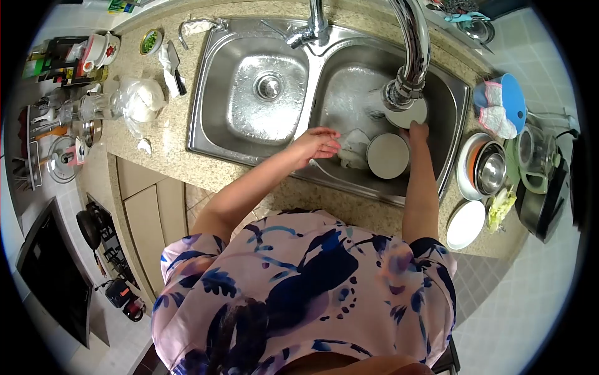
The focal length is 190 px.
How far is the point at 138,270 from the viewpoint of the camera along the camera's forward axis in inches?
36.33

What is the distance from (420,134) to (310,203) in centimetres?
35.8

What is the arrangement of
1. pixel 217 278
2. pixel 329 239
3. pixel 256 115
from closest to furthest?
pixel 217 278 → pixel 329 239 → pixel 256 115

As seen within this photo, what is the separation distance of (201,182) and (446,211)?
76.8 cm

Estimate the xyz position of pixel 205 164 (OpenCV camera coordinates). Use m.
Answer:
(-0.259, -0.056, 0.528)

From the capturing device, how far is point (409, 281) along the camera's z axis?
185 millimetres

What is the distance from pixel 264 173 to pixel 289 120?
1.048ft

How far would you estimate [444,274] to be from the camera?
181 mm

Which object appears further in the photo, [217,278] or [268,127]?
[268,127]

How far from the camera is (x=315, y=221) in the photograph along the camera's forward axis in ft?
0.969

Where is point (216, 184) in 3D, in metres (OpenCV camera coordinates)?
(-0.226, 0.004, 0.540)

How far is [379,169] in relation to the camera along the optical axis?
57.3cm

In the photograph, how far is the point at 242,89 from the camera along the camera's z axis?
1.990 feet

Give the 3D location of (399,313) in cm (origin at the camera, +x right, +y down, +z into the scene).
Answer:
(12.2, 14.8, 15.7)

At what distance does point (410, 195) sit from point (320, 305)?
33.3 cm

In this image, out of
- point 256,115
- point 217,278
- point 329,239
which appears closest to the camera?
point 217,278

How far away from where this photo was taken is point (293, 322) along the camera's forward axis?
0.516 feet

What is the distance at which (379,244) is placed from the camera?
0.236 meters

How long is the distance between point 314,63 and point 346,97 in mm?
214

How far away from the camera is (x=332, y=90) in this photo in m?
0.586

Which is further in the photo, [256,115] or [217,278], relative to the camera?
[256,115]

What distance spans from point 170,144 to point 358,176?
62.0cm

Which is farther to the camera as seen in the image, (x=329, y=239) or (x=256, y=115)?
(x=256, y=115)
